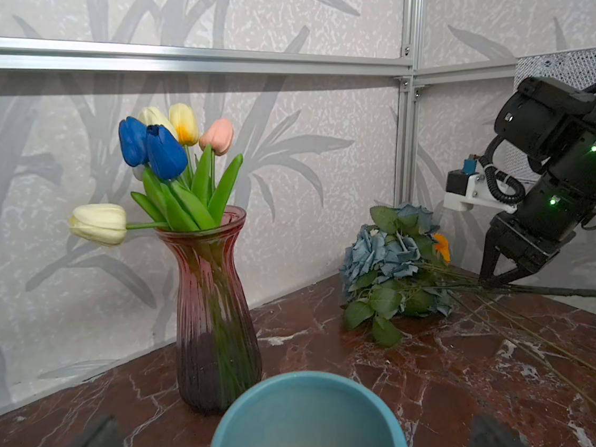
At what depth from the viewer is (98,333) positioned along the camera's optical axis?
52.2 cm

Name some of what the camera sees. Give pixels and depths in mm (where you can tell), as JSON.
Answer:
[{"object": "red glass vase", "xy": [216, 312]}, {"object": "loose flowers", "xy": [386, 267], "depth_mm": 545}]

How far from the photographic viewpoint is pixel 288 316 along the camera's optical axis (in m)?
0.605

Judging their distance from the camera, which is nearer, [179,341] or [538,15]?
[179,341]

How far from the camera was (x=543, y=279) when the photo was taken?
686 mm

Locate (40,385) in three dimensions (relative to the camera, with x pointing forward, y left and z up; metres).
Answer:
(0.485, 0.357, -0.210)

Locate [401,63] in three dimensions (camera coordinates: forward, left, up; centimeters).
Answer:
(76.4, -21.7, 31.6)

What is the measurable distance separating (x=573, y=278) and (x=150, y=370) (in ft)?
2.390

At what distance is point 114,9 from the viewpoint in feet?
1.520

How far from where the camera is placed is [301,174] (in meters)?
0.707

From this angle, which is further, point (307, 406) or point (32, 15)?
point (32, 15)

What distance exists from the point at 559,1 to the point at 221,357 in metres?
0.734

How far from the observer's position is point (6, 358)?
0.456 m

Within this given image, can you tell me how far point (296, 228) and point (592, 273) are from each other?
531mm

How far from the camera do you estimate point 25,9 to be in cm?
40.8

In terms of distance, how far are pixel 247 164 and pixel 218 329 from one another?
313mm

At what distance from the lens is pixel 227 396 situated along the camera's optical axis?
0.410 metres

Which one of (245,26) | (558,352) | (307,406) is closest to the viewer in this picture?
(307,406)
